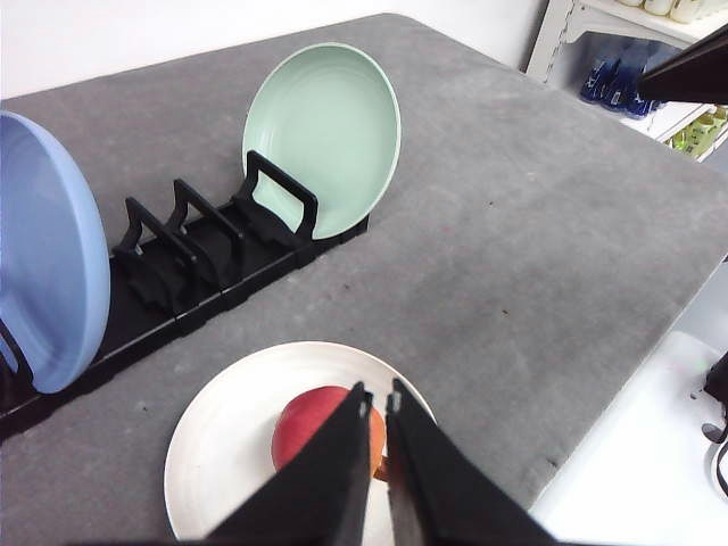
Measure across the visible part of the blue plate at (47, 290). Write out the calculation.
Actual size ≈ 17.8 cm
Edge pixels: (55, 139), (55, 393)
Size in the image = 393 - 139 = 254 px
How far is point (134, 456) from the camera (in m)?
0.390
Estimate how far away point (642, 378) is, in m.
0.509
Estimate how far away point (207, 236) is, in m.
0.542
